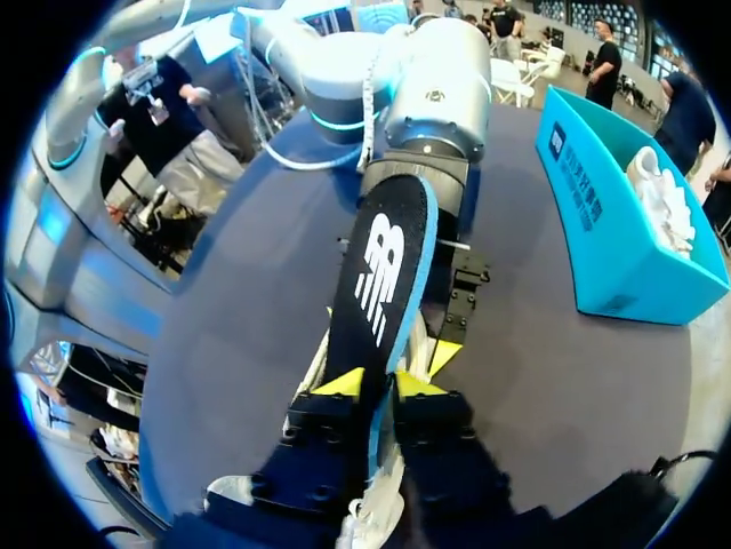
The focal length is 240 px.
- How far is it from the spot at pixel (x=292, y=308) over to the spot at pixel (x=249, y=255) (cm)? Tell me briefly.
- Roughly 13.2cm.
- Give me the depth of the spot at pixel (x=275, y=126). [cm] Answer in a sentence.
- It's 193.1cm away.
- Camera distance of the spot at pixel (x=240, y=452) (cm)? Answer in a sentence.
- Its depth is about 19.7cm.
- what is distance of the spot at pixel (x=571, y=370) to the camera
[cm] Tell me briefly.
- About 18.5cm from the camera.
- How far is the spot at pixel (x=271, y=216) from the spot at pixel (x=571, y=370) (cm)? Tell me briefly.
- About 47.3cm, straight-line.
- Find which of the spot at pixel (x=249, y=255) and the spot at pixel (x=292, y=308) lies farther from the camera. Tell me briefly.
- The spot at pixel (x=249, y=255), I'd say.
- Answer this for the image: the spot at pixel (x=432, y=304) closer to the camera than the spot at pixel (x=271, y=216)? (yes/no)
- yes
